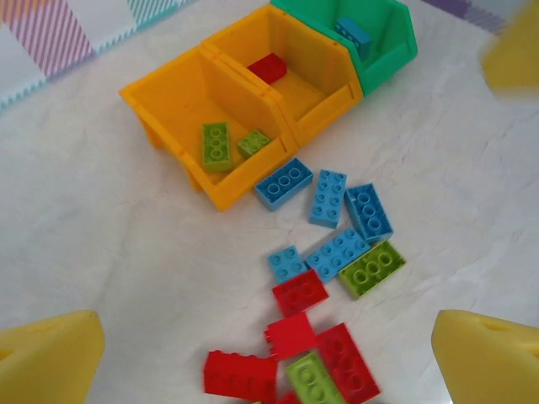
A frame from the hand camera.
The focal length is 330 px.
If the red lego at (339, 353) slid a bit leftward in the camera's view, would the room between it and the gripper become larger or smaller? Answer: smaller
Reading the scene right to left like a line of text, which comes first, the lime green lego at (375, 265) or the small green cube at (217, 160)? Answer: the lime green lego
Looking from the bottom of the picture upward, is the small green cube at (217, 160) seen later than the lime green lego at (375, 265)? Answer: yes
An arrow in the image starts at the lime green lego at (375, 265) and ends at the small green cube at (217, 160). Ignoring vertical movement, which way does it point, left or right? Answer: left
